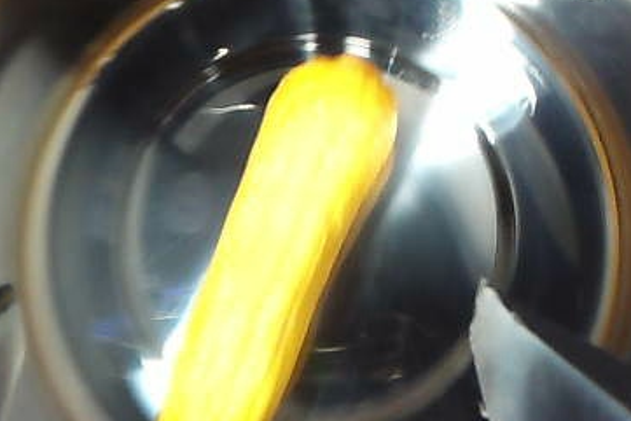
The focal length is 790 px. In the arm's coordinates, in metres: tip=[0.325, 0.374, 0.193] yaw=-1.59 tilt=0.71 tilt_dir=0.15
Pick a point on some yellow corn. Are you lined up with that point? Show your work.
Yellow corn: at (278, 261)
Where the gripper would land if lowered vertically: (290, 347)
Gap right in the image ≈ -0.002 m
Gap up in the image ≈ 0.022 m
Image right, in the arm's axes = (cos(yaw), sin(yaw)) = (cos(-1.59), sin(-1.59)) = (-0.019, -1.000)
Image up, in the arm's axes = (-sin(yaw), cos(yaw)) = (1.000, -0.019)
Move = gap right · image right + gap up · image up = -0.002 · (-0.019, -1.000) + 0.022 · (1.000, -0.019) = (0.022, 0.002) m
Goal = tip + move = (0.325, 0.374) + (0.022, 0.002) = (0.347, 0.376) m
Length of the move = √(0.022² + 0.002²) = 0.022 m
Lined up (within 0.02 m)? 0.022 ≥ 0.02, so no
